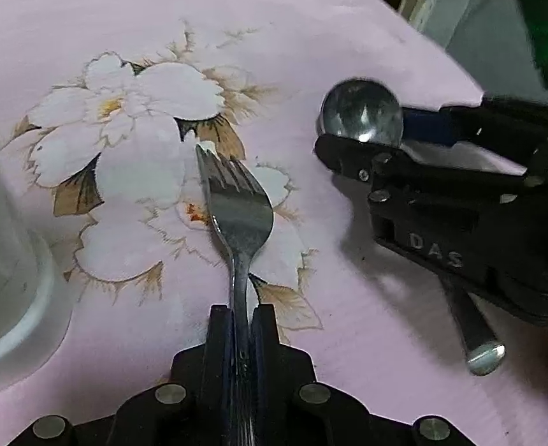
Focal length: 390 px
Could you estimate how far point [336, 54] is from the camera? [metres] 0.250 m, roughly.
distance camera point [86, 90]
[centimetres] Its depth is about 17.5 cm.
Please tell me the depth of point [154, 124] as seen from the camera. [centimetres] I'd estimate 17.0 cm.
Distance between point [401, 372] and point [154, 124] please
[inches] I get 5.8 in.
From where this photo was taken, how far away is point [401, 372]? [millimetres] It's about 134 mm away.
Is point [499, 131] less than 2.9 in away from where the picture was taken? No.
